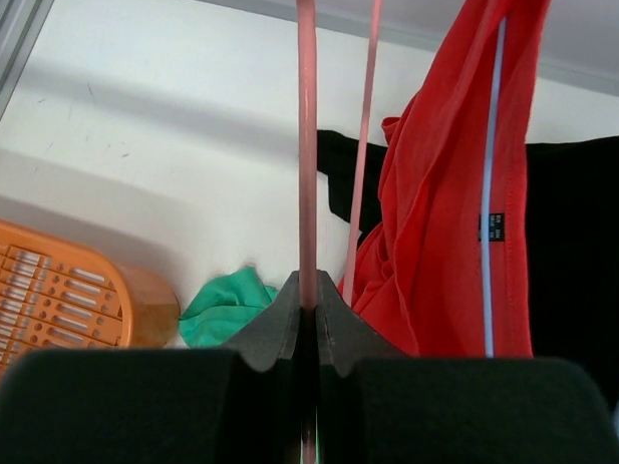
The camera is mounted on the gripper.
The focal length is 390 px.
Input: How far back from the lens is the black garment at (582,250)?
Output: 31.4 centimetres
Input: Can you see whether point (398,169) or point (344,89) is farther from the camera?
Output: point (344,89)
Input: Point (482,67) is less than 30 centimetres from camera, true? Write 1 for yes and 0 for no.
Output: 1
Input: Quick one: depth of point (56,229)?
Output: 53.8 centimetres
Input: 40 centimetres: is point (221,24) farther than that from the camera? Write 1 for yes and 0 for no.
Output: 1
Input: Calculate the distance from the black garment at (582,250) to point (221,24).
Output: 53.9 centimetres
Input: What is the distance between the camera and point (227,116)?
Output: 54.5 centimetres
